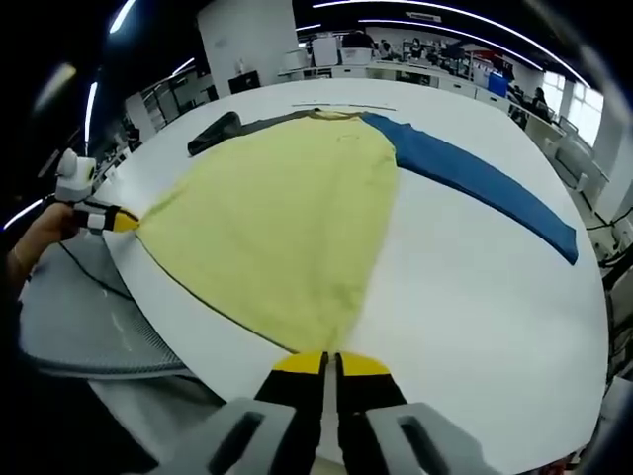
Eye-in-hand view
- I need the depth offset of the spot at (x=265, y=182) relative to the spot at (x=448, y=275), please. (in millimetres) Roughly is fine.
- 92 mm.
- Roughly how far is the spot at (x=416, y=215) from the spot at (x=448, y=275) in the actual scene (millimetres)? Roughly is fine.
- 69 mm.
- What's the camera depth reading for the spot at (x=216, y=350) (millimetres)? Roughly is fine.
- 137 mm.
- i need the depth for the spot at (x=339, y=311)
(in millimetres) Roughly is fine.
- 143 mm.
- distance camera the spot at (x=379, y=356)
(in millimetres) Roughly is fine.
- 124 mm.
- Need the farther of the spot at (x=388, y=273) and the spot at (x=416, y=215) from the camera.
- The spot at (x=416, y=215).
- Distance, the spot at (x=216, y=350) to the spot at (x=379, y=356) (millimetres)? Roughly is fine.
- 123 mm.
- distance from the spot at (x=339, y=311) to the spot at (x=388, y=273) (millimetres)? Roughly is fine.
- 48 mm.
